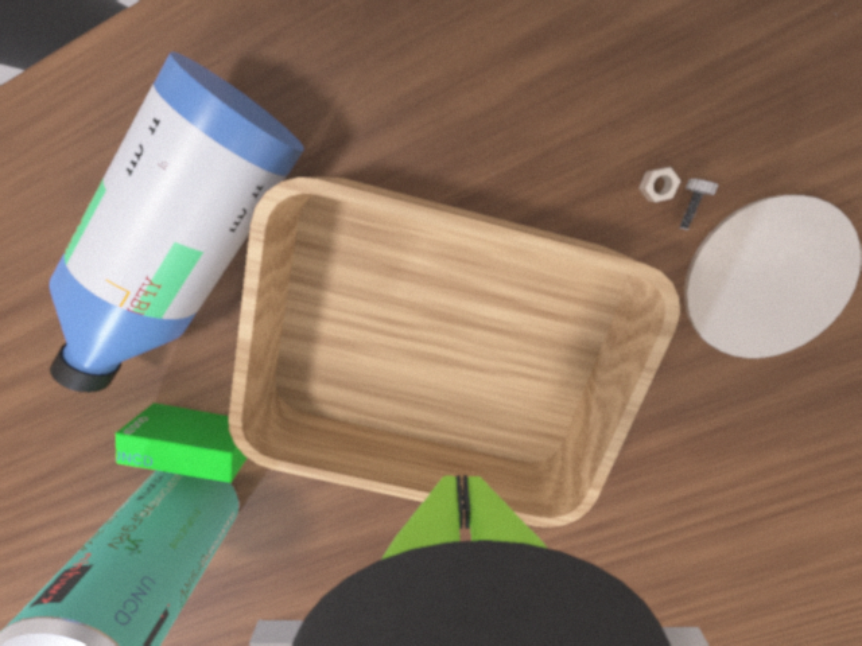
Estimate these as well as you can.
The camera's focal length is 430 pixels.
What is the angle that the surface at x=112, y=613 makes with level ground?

About 90°.

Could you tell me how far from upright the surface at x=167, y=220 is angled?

About 72°.

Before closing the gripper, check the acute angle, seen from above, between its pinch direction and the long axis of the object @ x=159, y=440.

About 11°.

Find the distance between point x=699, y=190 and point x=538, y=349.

About 12.3 cm.

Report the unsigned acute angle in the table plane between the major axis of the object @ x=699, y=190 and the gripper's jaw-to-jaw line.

About 77°.

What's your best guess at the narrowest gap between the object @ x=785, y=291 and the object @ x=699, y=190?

About 1.6 cm.

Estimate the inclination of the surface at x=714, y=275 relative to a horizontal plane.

About 0°.

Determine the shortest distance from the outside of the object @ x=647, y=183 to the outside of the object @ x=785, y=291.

About 3.5 cm.

